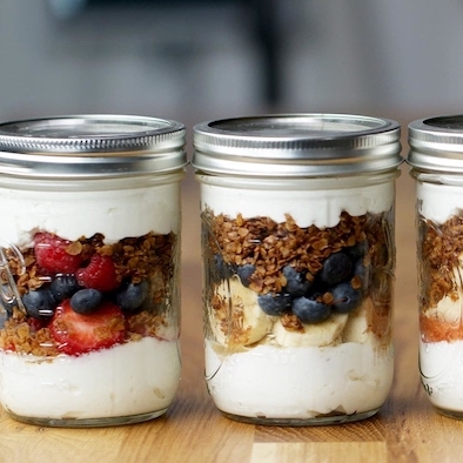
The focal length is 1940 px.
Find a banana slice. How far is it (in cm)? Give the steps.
Position in the image: (311, 333)
Opposite edges: (273, 340), (344, 327)
Size in pixels = sqrt((344 - 273)^2 + (340 - 327)^2) = 72 px
Actual size ≈ 3.1 cm
Depth = focal length * actual size / size in pixels = 1940 * 3.1 / 72 = 83.5 cm
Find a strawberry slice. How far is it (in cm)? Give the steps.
Position in the image: (87, 328)
Opposite edges: (51, 331), (125, 324)
Size in pixels = sqrt((125 - 51)^2 + (331 - 324)^2) = 74 px
Actual size ≈ 3.2 cm
Depth = focal length * actual size / size in pixels = 1940 * 3.2 / 74 = 83.9 cm
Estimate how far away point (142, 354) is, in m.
0.84
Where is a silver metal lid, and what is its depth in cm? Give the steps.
Position in the image: (297, 145)
Opposite edges: (194, 147), (398, 142)
Size in pixels = sqrt((398 - 194)^2 + (147 - 142)^2) = 204 px
Actual size ≈ 8.7 cm
Depth = focal length * actual size / size in pixels = 1940 * 8.7 / 204 = 82.7 cm
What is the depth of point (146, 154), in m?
0.83
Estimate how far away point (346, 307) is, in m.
0.83
